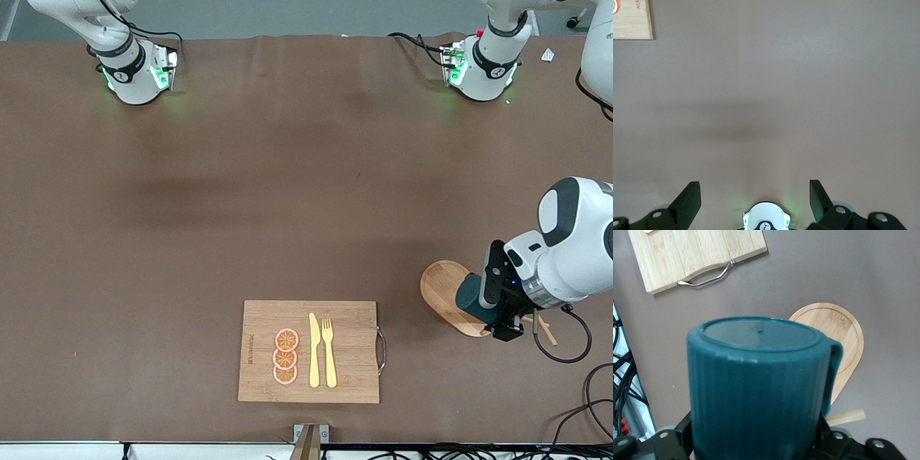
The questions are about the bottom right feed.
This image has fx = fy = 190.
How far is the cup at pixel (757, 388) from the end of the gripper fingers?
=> The cup at pixel (757, 388) is 95 millimetres away.
